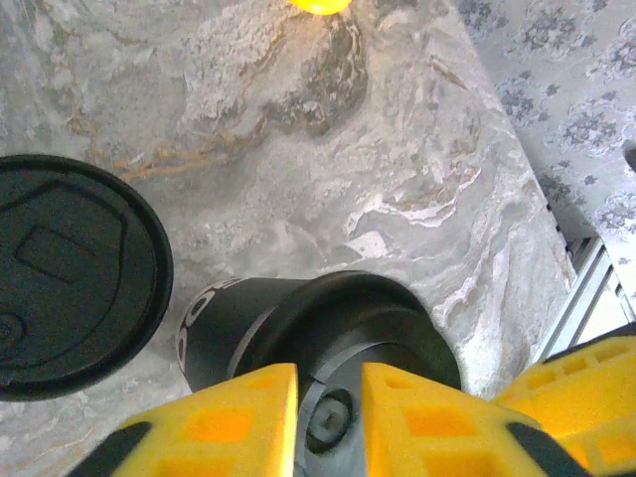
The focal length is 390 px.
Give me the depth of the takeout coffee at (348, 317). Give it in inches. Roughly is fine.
4 in.
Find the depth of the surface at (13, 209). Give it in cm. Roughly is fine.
13 cm.
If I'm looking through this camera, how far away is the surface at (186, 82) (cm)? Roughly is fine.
22 cm.
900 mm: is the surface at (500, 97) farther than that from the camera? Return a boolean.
False
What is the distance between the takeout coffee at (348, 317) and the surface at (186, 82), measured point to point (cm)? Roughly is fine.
18 cm.
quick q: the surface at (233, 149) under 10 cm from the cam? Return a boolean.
False
